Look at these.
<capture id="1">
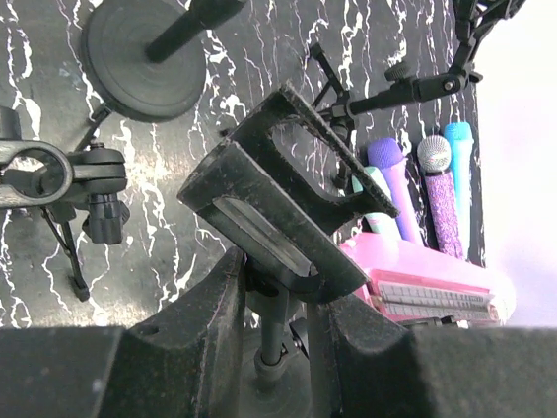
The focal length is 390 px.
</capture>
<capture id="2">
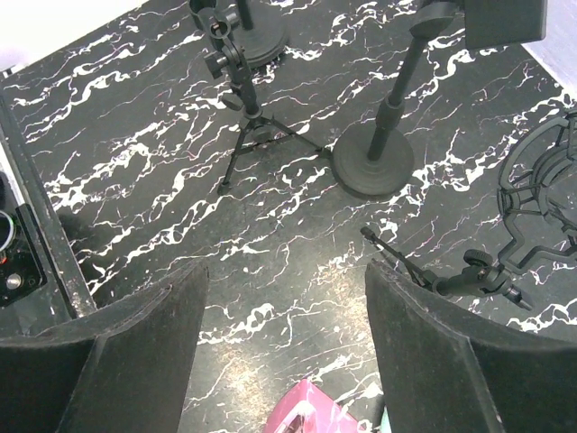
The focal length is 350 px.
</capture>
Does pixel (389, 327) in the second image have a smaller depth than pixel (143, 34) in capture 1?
yes
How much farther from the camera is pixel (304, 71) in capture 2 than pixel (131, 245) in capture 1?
188 mm
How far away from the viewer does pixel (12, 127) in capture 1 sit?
120 mm
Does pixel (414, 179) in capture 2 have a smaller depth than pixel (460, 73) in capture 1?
no
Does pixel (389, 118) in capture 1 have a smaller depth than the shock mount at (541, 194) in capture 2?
no
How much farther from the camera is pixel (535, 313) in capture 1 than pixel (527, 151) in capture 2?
269 mm
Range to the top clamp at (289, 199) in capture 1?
95 mm
